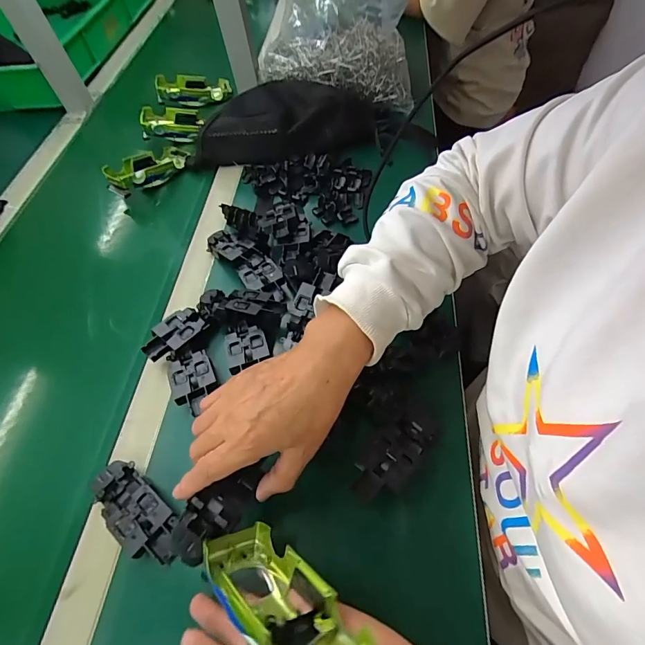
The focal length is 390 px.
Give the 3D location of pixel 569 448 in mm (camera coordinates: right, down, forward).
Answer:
(137, 70, 219)

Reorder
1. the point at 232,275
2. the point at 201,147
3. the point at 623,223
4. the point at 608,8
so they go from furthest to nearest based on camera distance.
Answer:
the point at 608,8, the point at 201,147, the point at 232,275, the point at 623,223

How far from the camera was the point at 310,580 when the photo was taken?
10.33 inches

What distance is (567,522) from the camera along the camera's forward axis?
0.714 ft

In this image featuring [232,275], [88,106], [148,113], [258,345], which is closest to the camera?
[258,345]

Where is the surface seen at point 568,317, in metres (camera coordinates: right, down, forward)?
(0.150, -0.003, 0.241)

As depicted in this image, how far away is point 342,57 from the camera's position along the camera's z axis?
0.623m

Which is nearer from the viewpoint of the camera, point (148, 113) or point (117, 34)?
point (148, 113)

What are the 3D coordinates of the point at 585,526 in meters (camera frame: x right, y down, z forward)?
(0.138, 0.107, 0.207)

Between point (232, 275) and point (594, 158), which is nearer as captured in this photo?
point (594, 158)

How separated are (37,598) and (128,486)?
135 millimetres

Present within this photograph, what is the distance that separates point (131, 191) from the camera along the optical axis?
58.8 cm

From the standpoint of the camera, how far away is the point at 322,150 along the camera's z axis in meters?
0.611

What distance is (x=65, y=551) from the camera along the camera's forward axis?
0.382 metres

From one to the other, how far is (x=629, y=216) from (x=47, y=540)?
0.532 m

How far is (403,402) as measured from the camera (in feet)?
1.239

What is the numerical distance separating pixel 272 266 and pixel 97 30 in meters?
0.850

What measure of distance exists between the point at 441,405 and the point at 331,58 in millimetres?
578

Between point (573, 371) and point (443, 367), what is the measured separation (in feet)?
0.572

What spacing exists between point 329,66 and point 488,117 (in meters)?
0.616

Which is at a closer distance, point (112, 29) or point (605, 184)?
point (605, 184)

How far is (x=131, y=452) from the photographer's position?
1.282 ft

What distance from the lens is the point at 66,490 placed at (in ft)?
1.318
